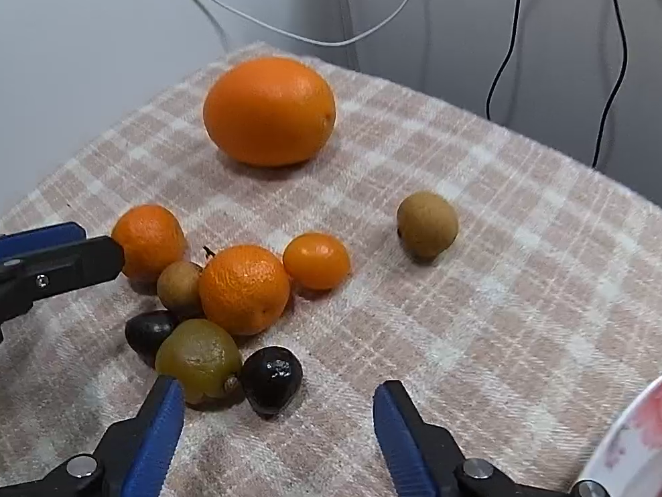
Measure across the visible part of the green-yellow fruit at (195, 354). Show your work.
Real size: about 3.2 cm
Edge pixels: (173, 332), (232, 392)
Apparent size = sqrt((232 - 173)^2 + (392 - 332)^2) = 84 px
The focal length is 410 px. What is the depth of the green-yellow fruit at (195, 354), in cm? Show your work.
Depth = focal length * real size / apparent size = 410 * 3.2 / 84 = 15.6 cm
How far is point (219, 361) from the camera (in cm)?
14.9
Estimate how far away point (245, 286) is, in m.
0.158
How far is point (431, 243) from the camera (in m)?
0.169
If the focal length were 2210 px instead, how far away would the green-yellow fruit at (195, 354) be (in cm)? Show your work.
Depth = focal length * real size / apparent size = 2210 * 3.2 / 84 = 84.2 cm
